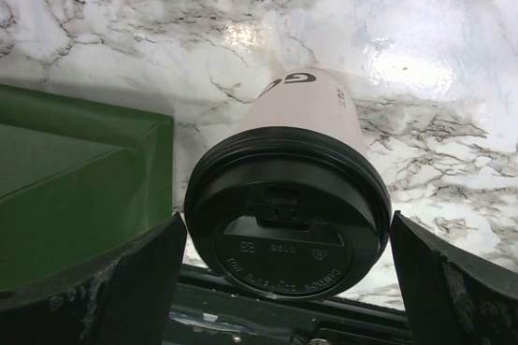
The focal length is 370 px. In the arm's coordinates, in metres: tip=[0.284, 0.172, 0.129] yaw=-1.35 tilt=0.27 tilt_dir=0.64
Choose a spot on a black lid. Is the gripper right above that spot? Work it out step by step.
Black lid: at (287, 207)
Spot straight below the gripper: (286, 224)
Offset right in the image ≈ 0.002 m
Offset up in the image ≈ 0.016 m
Image right, in the arm's axes = (cos(yaw), sin(yaw)) = (cos(-1.35), sin(-1.35)) = (0.219, -0.976)
Image up, in the arm's axes = (-sin(yaw), cos(yaw)) = (0.976, 0.219)
Move = offset right × image right + offset up × image up = 0.002 × (0.219, -0.976) + 0.016 × (0.976, 0.219) = (0.016, 0.002) m
Target = tip + move = (0.284, 0.172) + (0.016, 0.002) = (0.300, 0.174) m
Distance to move = √(0.016² + 0.002²) = 0.016 m
Lined up (within 0.02 m)? 0.016 < 0.02, so yes
